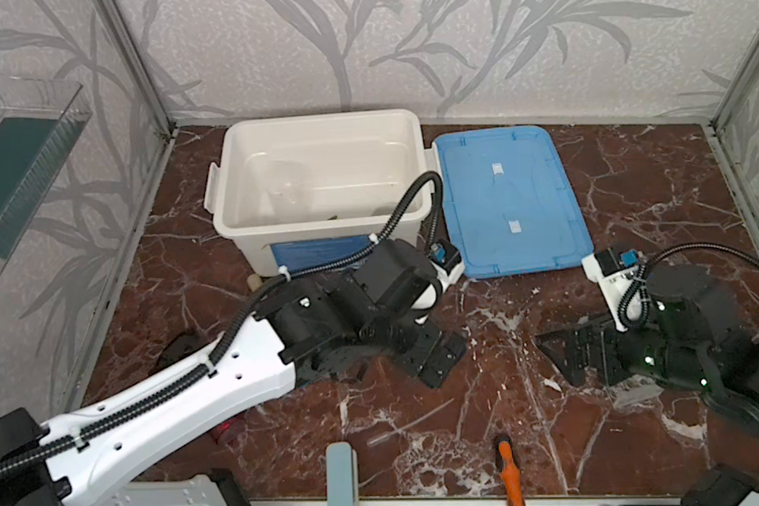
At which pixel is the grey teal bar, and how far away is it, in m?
(343, 460), 0.761 m
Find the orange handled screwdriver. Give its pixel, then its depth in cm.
(507, 455), 79.3 cm
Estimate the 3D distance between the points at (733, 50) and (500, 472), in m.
0.898
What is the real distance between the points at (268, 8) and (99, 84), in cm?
33.0
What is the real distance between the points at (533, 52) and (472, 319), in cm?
54.1
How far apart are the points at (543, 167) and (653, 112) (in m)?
0.321
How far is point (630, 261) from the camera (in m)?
0.646
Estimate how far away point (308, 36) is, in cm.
111.9
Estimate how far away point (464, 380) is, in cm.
89.2
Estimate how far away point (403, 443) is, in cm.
83.1
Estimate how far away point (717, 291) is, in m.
0.537
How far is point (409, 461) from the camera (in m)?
0.816
